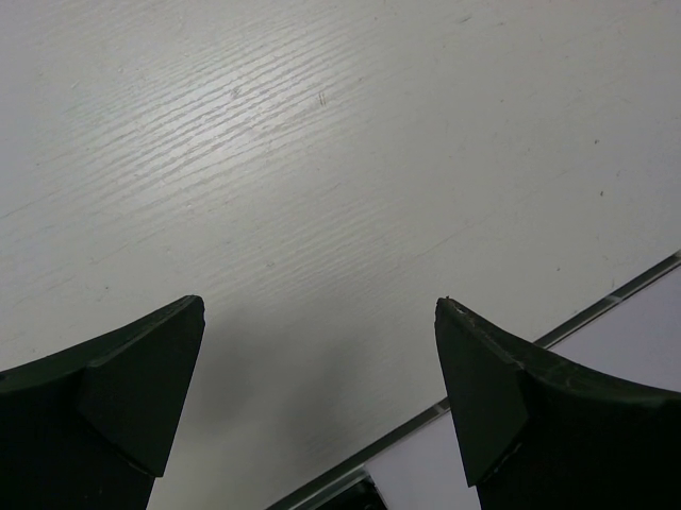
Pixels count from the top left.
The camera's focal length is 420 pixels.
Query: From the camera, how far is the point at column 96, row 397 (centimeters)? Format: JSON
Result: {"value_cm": 8.5}
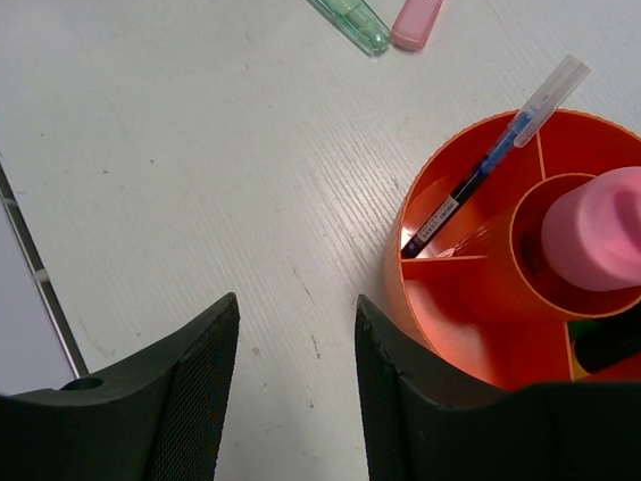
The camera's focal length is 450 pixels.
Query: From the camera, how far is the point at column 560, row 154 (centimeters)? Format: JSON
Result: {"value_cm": 24.6}
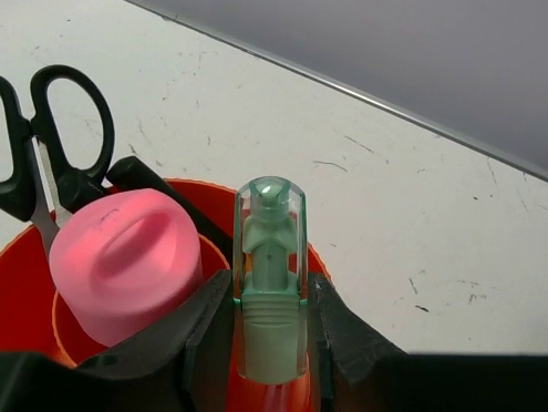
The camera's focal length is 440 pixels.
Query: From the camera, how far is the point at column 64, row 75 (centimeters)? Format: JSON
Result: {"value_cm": 19.0}
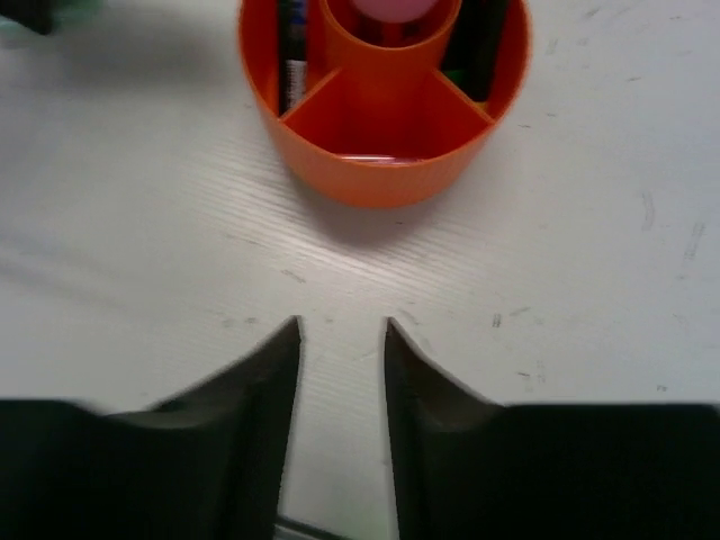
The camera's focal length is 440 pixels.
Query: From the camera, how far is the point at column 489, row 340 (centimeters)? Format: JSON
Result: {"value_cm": 29.1}
